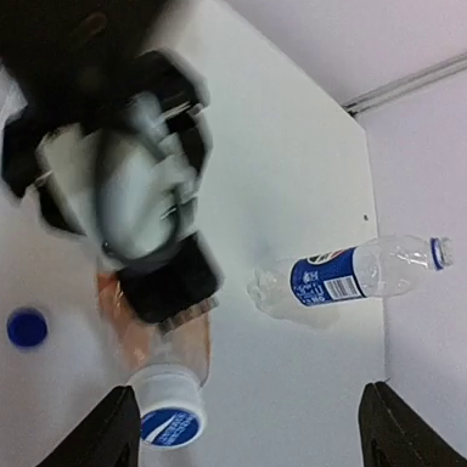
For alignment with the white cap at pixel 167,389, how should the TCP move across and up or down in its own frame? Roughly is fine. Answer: Go 30 mm left and 38 mm down.
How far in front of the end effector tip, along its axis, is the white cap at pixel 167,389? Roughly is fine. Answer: 35 mm forward.
